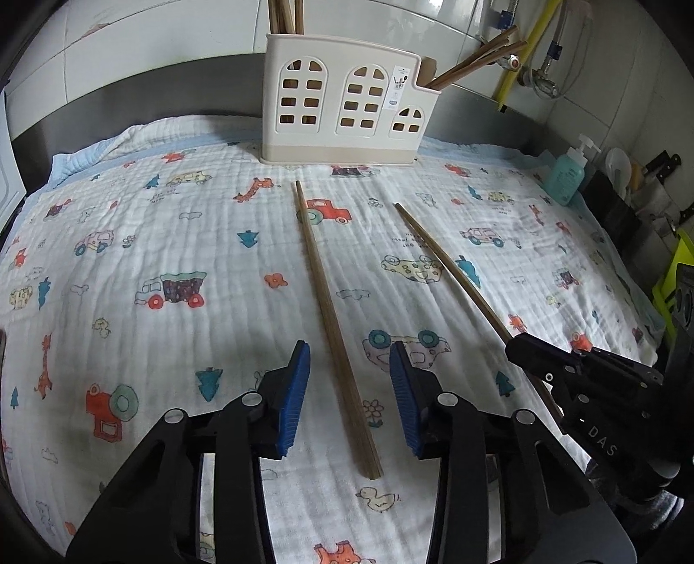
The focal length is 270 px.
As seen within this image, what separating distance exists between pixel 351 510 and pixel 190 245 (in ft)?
0.64

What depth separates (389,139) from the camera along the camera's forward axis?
0.27 metres

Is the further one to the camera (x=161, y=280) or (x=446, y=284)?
(x=446, y=284)

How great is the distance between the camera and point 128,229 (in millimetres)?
167

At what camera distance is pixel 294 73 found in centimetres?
18.5

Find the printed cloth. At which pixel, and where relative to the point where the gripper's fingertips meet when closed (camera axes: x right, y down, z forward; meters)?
(129, 243), offset (-0.177, -0.064, 0.029)

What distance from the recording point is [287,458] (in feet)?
0.34

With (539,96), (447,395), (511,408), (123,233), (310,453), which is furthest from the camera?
(539,96)

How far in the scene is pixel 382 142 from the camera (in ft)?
0.89

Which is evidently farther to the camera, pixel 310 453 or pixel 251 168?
pixel 251 168

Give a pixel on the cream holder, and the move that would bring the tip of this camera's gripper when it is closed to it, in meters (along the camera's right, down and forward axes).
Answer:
[347,108], offset (-0.003, -0.206, 0.096)

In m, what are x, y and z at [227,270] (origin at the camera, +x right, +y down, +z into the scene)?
(-0.082, -0.007, 0.165)

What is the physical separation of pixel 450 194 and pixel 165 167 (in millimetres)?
333

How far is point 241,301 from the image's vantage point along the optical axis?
0.15 meters

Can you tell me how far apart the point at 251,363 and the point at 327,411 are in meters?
0.05

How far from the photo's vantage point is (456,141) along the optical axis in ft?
1.42

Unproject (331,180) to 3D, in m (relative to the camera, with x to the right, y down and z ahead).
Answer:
(-0.019, -0.100, 0.254)

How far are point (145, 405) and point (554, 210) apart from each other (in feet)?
1.87

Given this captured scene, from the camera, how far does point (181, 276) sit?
154 mm
